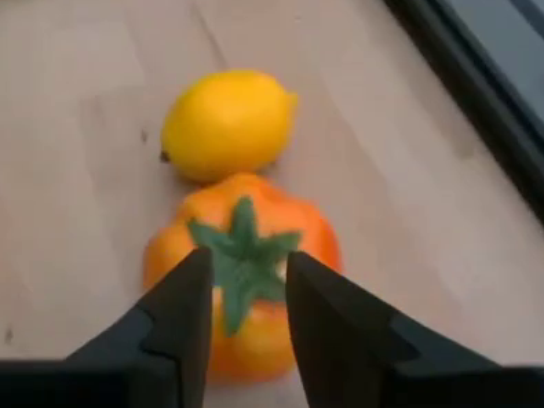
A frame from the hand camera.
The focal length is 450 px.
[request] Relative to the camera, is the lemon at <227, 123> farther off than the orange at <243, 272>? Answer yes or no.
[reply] Yes.
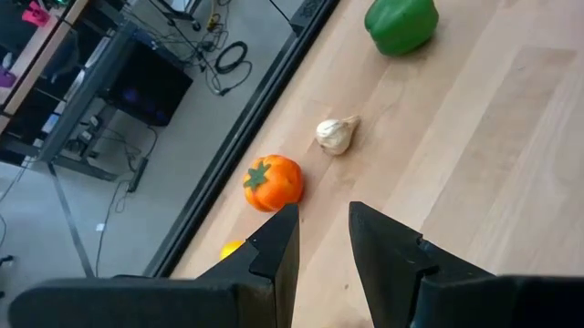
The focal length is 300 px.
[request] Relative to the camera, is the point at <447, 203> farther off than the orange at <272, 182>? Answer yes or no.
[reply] No.
